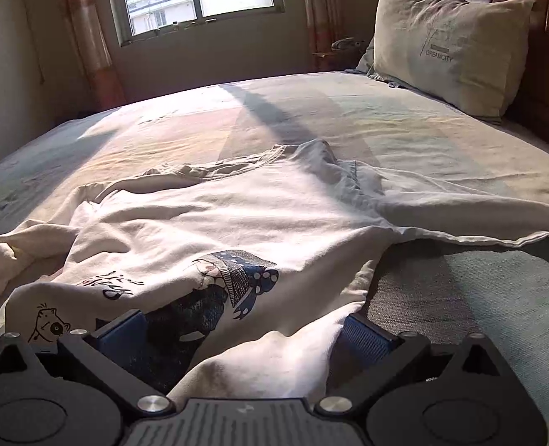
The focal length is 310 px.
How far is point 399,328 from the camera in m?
0.20

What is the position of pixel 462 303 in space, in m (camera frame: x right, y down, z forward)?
(0.147, 0.059, 0.202)

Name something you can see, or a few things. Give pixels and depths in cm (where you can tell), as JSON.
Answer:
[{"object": "pillow", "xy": [452, 40], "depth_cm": 58.3}, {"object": "shirt", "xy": [256, 215], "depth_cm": 32.6}, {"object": "wooden headboard", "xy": [547, 40]}]

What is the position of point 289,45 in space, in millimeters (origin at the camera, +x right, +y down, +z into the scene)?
(147, -1423, 2204)

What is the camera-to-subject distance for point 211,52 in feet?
7.28

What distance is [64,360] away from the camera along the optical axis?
0.07m

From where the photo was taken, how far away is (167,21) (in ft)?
7.11

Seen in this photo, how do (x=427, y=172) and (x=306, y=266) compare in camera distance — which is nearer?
(x=306, y=266)

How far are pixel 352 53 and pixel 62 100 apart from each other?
239.7 cm

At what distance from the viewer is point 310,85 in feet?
3.39

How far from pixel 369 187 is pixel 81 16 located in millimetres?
2771

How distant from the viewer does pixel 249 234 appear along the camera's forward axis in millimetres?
300

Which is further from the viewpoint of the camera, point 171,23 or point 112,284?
point 171,23

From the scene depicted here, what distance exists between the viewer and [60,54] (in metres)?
1.94

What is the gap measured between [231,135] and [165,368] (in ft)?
1.57

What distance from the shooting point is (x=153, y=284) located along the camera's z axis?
0.621 ft

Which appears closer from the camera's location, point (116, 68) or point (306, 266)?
point (306, 266)

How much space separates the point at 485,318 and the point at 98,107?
2.83 m
